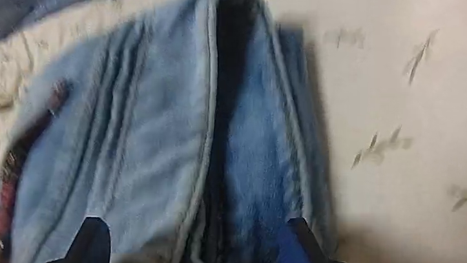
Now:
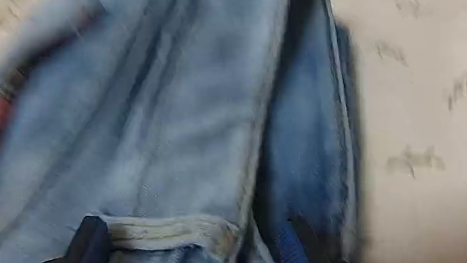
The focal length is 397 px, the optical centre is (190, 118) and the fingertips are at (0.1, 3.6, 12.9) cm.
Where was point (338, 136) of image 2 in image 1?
[288, 146]
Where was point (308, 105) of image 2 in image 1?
[260, 122]
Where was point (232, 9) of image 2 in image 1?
[168, 54]
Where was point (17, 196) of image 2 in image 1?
[22, 262]
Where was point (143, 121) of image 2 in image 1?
[103, 178]
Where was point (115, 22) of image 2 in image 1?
[78, 95]
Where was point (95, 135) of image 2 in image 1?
[74, 197]
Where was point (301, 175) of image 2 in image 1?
[262, 192]
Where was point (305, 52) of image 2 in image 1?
[251, 71]
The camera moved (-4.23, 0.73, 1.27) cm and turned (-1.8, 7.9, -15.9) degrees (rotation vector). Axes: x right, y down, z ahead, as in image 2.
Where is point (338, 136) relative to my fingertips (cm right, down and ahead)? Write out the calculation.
In image 1: (288, 146)
Lens distortion: small
Corrected for the turn = (288, 146) rotated by (1.8, -7.9, 15.9) degrees = (223, 151)
Disparity in x = 223 - 338 = -115 px
Pixels from centre = 223 - 190 = 33 px
Depth = (focal length * move right - pixels from centre * move ahead) / disparity = (397 * (-4.23) - 33 * 1.27) / (-115) = (-1679.31 - 41.91) / (-115) = -1721.22 / (-115) = 15.0 cm
Right of the camera ≈ 5.9 cm
Down from the camera ≈ 0.7 cm
Offset = (right, down, depth) - fingertips = (5.9, 0.7, 15.0) - (0.1, 3.6, 12.9) = (5.8, -2.9, 2.1) cm
Between the fingers? no
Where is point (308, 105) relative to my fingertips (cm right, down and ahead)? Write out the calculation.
In image 1: (260, 122)
Lens distortion: small
Corrected for the turn = (260, 122) rotated by (1.8, -7.9, 15.9) degrees = (203, 121)
Disparity in x = 203 - 308 = -105 px
Pixels from centre = 203 - 190 = 13 px
Depth = (focal length * move right - pixels from centre * move ahead) / disparity = (397 * (-4.23) - 13 * 1.27) / (-105) = (-1679.31 - 16.51) / (-105) = -1695.82 / (-105) = 16.2 cm
Right of the camera = (x - centre x) * depth / focal length = (308 - 190) * 16.2 / 397 = 4.8 cm
Down from the camera = (y - centre y) * depth / focal length = (105 - 118) * 16.2 / 397 = -0.5 cm
Offset = (right, down, depth) - fingertips = (4.8, -0.5, 16.2) - (0.1, 3.6, 12.9) = (4.7, -4.1, 3.3) cm
Between the fingers? no
